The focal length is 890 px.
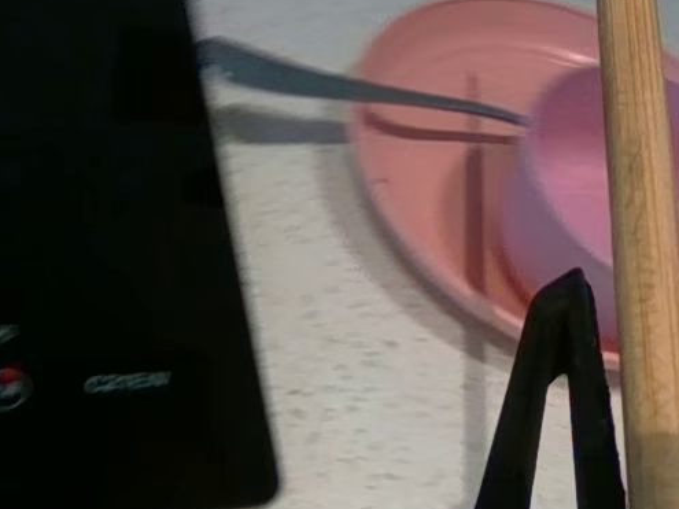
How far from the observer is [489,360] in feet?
1.00

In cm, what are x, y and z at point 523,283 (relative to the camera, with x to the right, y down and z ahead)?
(6.5, 1.0, 31.3)

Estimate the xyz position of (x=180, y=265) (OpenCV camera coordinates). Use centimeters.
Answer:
(-4.9, 0.5, 30.5)

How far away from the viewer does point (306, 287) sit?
1.027 ft

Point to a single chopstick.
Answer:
[638,150]

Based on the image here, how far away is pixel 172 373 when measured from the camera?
27.7 cm

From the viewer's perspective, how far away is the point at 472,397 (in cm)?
29.3

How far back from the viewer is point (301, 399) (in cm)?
28.2

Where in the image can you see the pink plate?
[430,194]

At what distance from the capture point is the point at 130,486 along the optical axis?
0.829 feet

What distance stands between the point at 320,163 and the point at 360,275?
0.05 meters

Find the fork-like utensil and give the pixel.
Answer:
[355, 91]

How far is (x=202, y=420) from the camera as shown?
0.27 metres

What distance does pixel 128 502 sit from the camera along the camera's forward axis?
0.820ft
